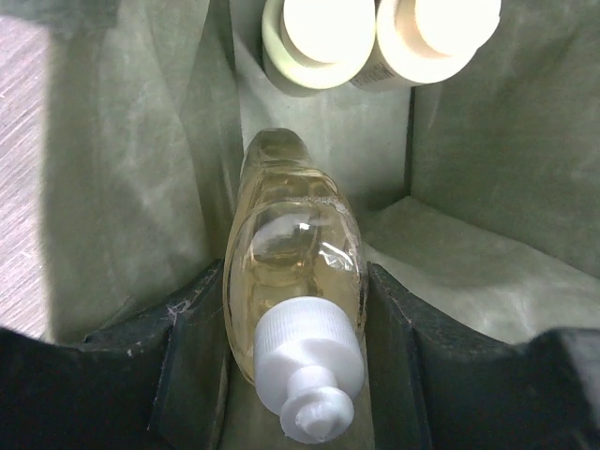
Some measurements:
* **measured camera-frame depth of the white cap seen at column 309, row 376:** 9.3 centimeters.
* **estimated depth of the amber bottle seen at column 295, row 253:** 12.3 centimeters.
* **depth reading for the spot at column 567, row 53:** 21.9 centimeters.
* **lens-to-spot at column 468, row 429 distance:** 6.1 centimeters.
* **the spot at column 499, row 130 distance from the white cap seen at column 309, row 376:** 23.7 centimeters.
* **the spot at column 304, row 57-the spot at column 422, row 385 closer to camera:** The spot at column 422, row 385.
